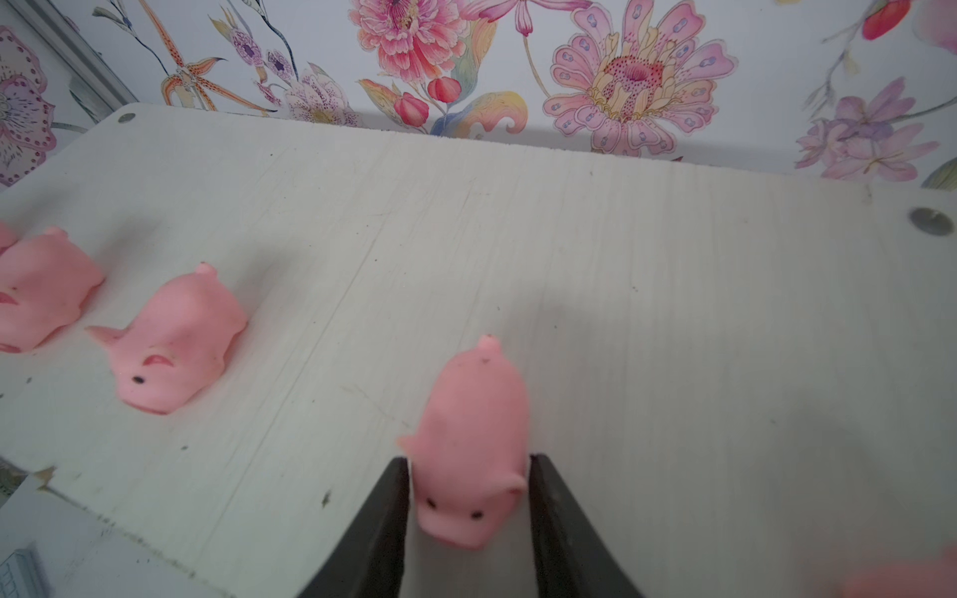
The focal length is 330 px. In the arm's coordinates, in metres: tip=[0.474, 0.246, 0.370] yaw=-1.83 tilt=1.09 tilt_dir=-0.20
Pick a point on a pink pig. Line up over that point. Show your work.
Pink pig: at (167, 354)
Where the gripper would land: (469, 477)
Gap right in the image: about -0.094 m
Gap up in the image: about 0.031 m
Image right, in the arm's axes = (cos(yaw), sin(yaw)) = (cos(-1.83), sin(-1.83)) = (-0.256, -0.967)
Image up, in the arm's axes = (-sin(yaw), cos(yaw)) = (0.967, -0.256)
Move = gap right * image right + gap up * image up = -0.094 * (-0.256, -0.967) + 0.031 * (0.967, -0.256) = (0.054, 0.083) m
Target = tip + move = (0.474, 0.246) + (0.054, 0.083) = (0.528, 0.329) m
Distance to move = sqrt(0.054^2 + 0.083^2) = 0.099 m
Lined up before moving (within 0.02 m)? 0.099 >= 0.02, so no
